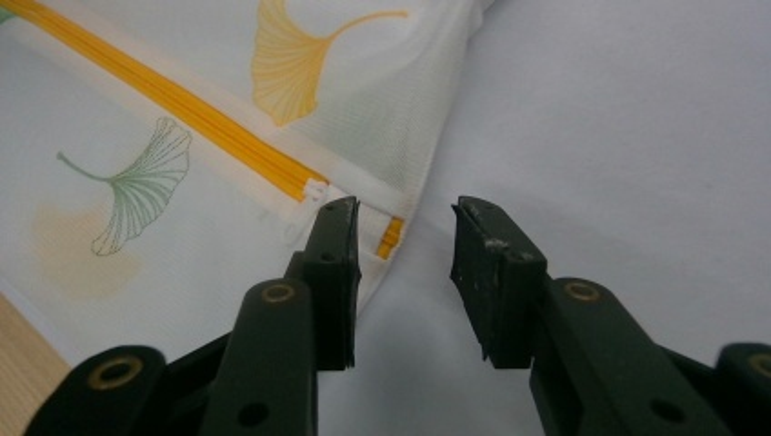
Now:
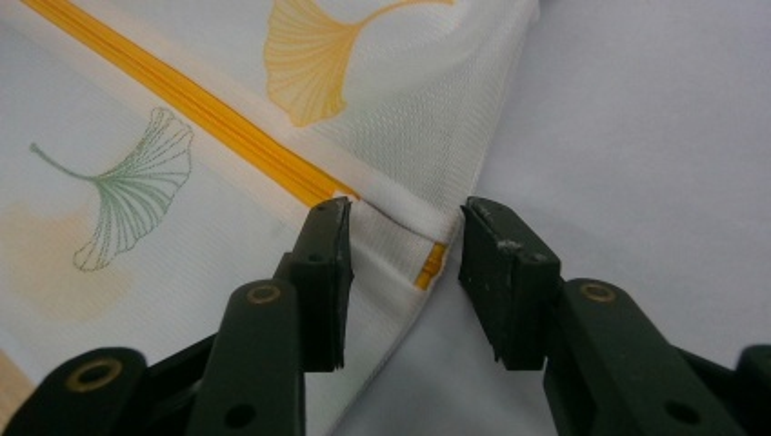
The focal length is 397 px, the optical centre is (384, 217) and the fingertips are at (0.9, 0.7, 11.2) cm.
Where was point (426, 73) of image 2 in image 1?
[388, 75]
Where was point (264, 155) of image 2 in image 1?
[250, 152]
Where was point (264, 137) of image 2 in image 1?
[250, 136]
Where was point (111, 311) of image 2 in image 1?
[127, 291]
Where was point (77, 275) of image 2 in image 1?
[94, 259]
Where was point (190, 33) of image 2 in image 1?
[190, 53]
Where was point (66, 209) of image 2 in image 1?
[89, 206]
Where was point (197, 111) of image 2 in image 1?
[194, 118]
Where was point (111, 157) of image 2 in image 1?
[123, 160]
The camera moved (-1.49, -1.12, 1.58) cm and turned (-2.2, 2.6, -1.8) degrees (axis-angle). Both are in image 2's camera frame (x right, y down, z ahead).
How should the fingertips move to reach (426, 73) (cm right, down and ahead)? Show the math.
In image 1: (388, 75)
Lens distortion: small
With the camera's turn undone = (388, 75) rotated by (2.2, -2.6, 1.8) degrees = (375, 57)
Parallax in x = 375 − 426 = -51 px
Pixels from centre = 375 − 384 = -9 px
Depth = (focal length × move right − pixels from centre × move ahead) / parallax = (397 × (-1.49) − (-9) × 1.58) / (-51) = (-591.53 − (-14.22)) / (-51) = -577.31 / (-51) = 11.3 cm
Right of the camera = (x − centre x) × depth / focal length = (426 − 384) × 11.3 / 397 = 1.2 cm
Down from the camera = (y − centre y) × depth / focal length = (73 − 217) × 11.3 / 397 = -4.1 cm
Offset = (right, down, depth) − fingertips = (1.2, -4.1, 11.3) − (0.9, 0.7, 11.2) = (0.3, -4.8, 0.1) cm
If I closed now, would that point be between the fingertips? no
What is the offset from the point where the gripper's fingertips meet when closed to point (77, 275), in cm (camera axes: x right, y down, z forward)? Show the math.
In image 1: (94, 259)
Lens distortion: small
With the camera's turn undone = (94, 259) rotated by (2.2, -2.6, 1.8) degrees = (65, 235)
Parallax in y = 235 − 275 = -40 px
Pixels from centre = 235 − 217 = 18 px
Depth = (focal length × move down − pixels from centre × move ahead) / parallax = (397 × (-1.12) − 18 × 1.58) / (-40) = (-444.64 − 28.44) / (-40) = -473.08 / (-40) = 11.8 cm
Right of the camera ≈ -9.3 cm
Down from the camera ≈ 1.7 cm
Offset = (right, down, depth) − fingertips = (-9.3, 1.7, 11.8) − (0.9, 0.7, 11.2) = (-10.2, 1.0, 0.6) cm
If I closed now, would that point be between the fingertips? no
